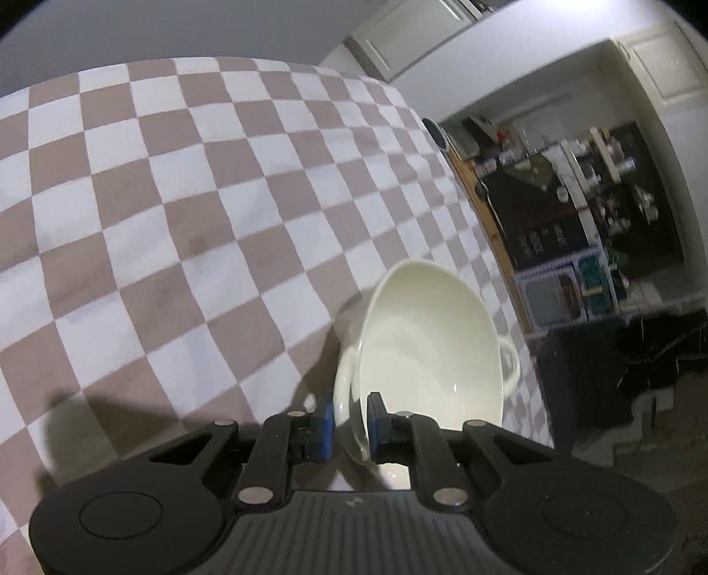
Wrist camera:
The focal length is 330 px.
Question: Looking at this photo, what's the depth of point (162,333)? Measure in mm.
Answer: Roughly 158 mm

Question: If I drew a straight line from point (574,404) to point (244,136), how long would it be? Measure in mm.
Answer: Roughly 2206 mm

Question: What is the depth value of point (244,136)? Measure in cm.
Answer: Roughly 21.4 cm

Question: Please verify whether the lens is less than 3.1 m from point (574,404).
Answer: Yes

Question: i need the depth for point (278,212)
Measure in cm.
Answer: Roughly 22.3 cm

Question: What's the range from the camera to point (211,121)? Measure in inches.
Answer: Roughly 7.7 in

